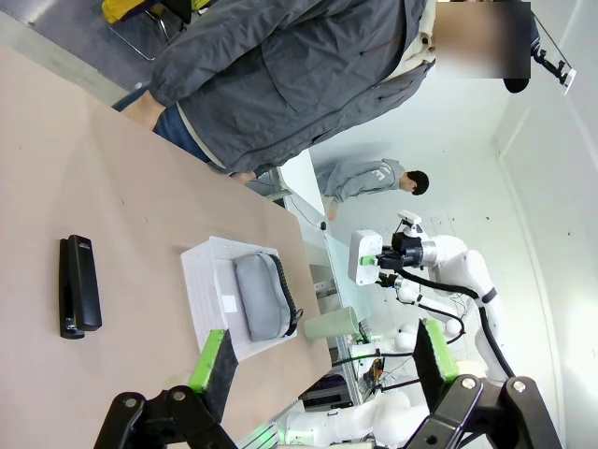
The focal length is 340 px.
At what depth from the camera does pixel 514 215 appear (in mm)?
3216

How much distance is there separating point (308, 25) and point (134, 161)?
0.420 metres

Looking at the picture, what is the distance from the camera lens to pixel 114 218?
452 mm

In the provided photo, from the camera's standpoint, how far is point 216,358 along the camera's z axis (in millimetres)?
116

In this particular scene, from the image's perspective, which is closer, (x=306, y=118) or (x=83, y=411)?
(x=83, y=411)

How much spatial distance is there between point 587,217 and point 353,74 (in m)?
2.665

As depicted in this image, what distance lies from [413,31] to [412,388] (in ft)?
10.429

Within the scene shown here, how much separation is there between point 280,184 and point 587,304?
2.903 metres

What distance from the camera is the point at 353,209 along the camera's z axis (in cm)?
391.3

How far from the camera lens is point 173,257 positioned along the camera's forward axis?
56.5 cm

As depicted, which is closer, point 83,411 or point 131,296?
point 83,411

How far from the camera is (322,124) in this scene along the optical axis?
30.56 inches

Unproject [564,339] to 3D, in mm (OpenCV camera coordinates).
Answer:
(2738, 1127, 2587)

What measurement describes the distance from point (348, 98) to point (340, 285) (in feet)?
4.940

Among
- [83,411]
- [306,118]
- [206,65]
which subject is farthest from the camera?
[306,118]

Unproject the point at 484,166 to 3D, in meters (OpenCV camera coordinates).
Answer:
(2.117, -0.714, 3.431)

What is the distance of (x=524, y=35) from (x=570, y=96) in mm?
2155

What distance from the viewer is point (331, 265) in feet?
6.769

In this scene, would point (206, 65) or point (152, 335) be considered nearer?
point (152, 335)

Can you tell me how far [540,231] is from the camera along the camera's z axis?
2.855 metres

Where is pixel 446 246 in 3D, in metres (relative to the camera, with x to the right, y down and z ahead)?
(0.411, 0.047, 0.887)

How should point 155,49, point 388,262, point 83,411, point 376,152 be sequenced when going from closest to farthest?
point 83,411, point 388,262, point 155,49, point 376,152

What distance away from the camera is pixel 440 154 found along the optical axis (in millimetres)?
3638
